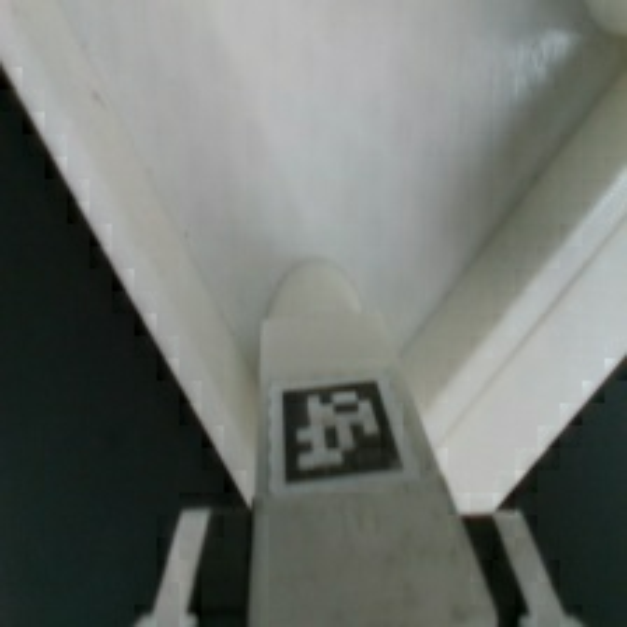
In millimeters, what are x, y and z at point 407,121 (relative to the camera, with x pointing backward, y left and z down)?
(-133, -27, -32)

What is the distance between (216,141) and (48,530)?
95 millimetres

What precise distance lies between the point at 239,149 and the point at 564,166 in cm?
9.8

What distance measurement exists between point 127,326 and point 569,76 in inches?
5.60

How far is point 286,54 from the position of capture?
4.98 inches

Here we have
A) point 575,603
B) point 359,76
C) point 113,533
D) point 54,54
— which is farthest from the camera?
point 575,603

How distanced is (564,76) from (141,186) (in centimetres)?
12.6

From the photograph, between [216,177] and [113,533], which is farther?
[113,533]

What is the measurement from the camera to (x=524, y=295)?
119 mm

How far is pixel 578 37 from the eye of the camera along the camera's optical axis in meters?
0.132

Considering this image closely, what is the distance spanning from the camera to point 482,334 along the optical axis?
0.121 metres

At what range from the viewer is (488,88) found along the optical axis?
133 mm

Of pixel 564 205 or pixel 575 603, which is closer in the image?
pixel 564 205

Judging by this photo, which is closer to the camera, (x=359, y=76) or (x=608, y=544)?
(x=359, y=76)

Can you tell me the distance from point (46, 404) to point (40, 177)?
0.041 m

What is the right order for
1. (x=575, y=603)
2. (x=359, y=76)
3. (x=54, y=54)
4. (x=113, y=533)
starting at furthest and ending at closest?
1. (x=575, y=603)
2. (x=113, y=533)
3. (x=359, y=76)
4. (x=54, y=54)

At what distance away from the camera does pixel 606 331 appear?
0.122 metres

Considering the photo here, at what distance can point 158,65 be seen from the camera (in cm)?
12.4

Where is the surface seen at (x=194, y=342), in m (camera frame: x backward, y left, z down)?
(-0.114, 0.032, 0.005)

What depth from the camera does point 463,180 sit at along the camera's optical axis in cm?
13.8

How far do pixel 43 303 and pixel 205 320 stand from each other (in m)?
0.052

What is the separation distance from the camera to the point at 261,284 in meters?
0.138

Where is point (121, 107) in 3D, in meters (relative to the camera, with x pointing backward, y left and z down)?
(-0.126, 0.056, -0.032)
